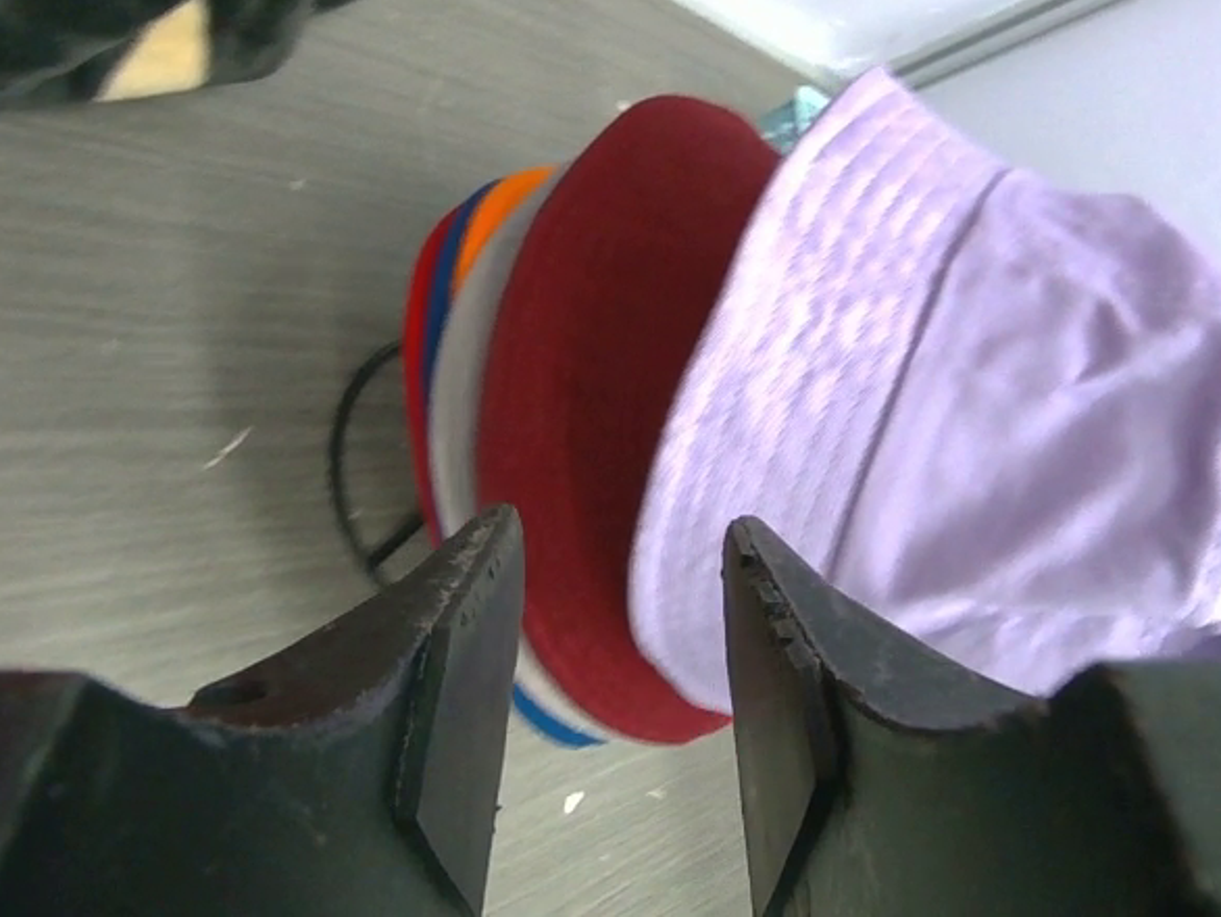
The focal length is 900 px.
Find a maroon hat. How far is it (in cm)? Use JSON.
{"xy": [634, 234], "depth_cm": 27.4}
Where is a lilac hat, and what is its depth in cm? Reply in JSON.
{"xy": [1026, 422], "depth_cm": 21.4}
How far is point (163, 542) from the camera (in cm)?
32.4
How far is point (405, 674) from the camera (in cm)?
7.9
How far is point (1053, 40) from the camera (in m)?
0.803
